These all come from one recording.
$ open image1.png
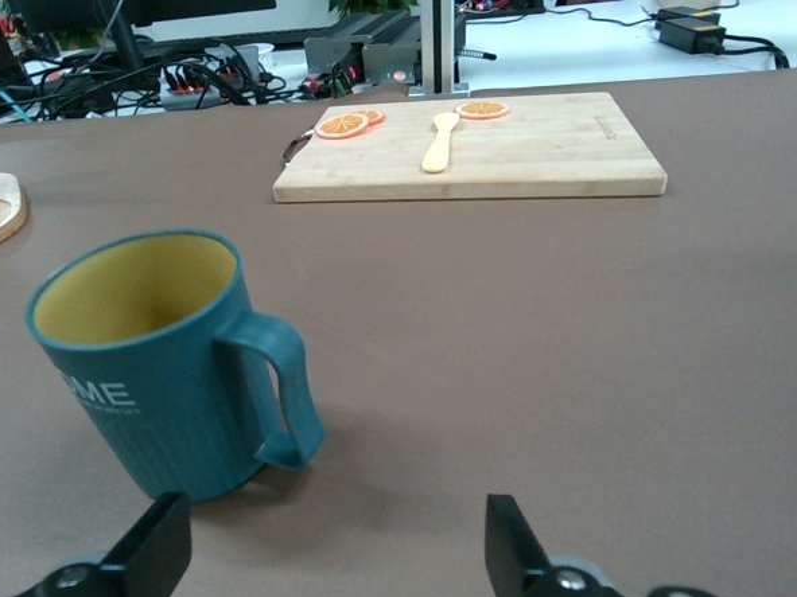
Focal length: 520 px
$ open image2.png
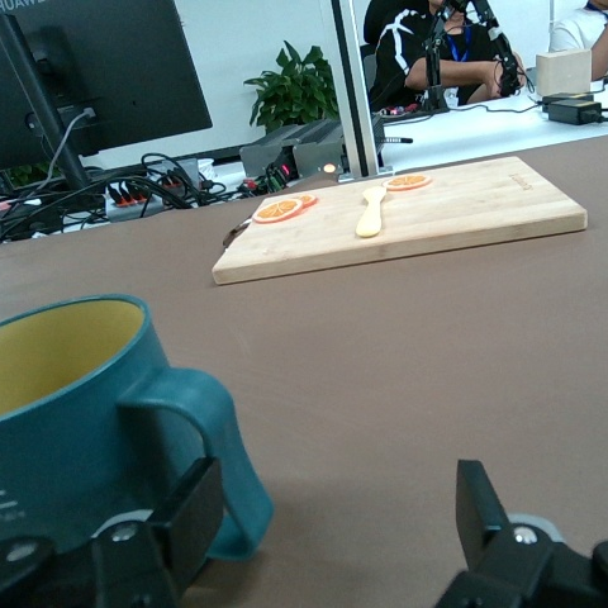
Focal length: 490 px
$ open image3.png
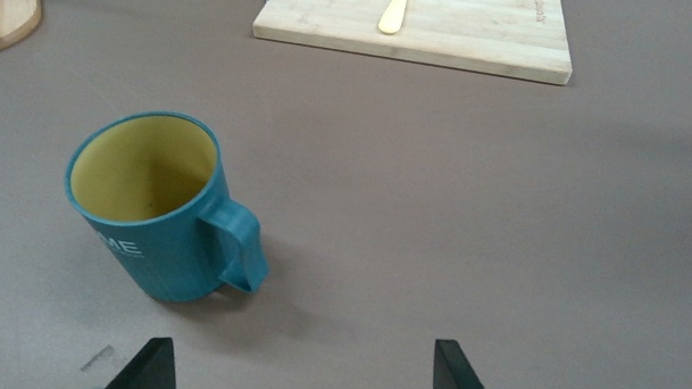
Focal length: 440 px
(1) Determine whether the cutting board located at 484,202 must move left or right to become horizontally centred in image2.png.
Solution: left
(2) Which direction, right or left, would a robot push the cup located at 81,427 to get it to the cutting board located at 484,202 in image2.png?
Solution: right
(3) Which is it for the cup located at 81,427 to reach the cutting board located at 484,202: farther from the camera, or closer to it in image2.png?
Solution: farther
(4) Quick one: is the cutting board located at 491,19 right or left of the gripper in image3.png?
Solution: right
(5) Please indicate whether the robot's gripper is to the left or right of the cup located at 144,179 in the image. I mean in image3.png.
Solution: right
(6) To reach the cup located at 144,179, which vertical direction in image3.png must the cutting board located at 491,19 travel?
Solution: down
